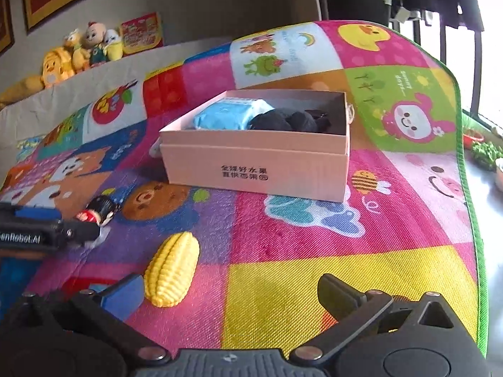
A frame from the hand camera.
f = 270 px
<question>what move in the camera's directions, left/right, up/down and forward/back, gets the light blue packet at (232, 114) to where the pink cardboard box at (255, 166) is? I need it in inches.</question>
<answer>0.9 inches to the right, 2.6 inches down, 1.3 inches back</answer>
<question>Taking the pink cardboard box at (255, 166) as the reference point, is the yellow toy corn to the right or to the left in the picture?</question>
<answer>Left</answer>
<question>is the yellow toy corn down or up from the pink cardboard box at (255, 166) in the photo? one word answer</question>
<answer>Down</answer>
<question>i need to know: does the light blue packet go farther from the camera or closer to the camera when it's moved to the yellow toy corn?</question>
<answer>Closer</answer>
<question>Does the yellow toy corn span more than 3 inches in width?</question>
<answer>No</answer>
